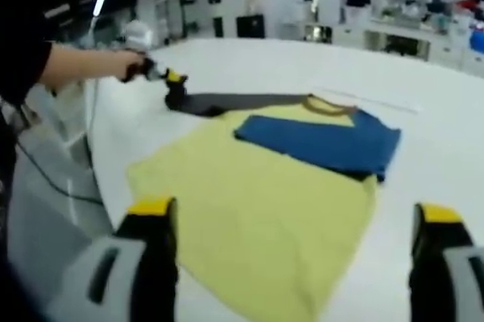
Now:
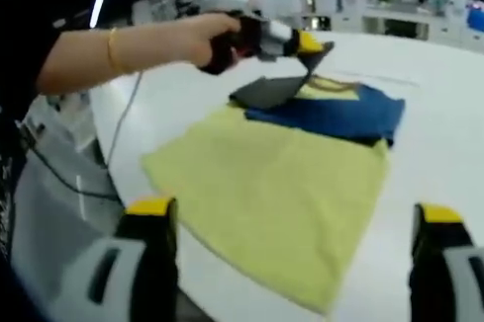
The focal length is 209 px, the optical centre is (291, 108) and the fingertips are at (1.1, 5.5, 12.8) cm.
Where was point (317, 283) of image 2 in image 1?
[292, 319]
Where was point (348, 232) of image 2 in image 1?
[327, 274]
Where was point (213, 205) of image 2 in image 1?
[194, 228]
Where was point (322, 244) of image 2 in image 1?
[300, 282]
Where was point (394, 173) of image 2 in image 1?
[382, 211]
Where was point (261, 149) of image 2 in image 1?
[247, 174]
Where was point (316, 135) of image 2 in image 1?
[305, 164]
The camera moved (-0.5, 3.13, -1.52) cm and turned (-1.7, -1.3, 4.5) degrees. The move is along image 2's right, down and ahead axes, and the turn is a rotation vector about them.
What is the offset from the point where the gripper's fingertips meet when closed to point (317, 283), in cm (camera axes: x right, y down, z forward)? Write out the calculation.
In image 1: (292, 319)
Lens distortion: too large to triangulate
Estimated depth ≈ 13.5 cm
Right of the camera ≈ 2.3 cm
Down from the camera ≈ 15.5 cm
Offset = (right, down, depth) - fingertips = (2.3, 15.5, 13.5) - (1.1, 5.5, 12.8) = (1.2, 10.0, 0.7) cm
Would closing now pinch that exact spot? no
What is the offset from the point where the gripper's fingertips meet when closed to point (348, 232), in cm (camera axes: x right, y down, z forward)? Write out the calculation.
In image 1: (327, 274)
Lens distortion: too large to triangulate
Estimated depth ≈ 17.9 cm
Right of the camera ≈ 5.8 cm
Down from the camera ≈ 12.7 cm
Offset = (right, down, depth) - fingertips = (5.8, 12.7, 17.9) - (1.1, 5.5, 12.8) = (4.7, 7.2, 5.1) cm
Would closing now pinch that exact spot? no
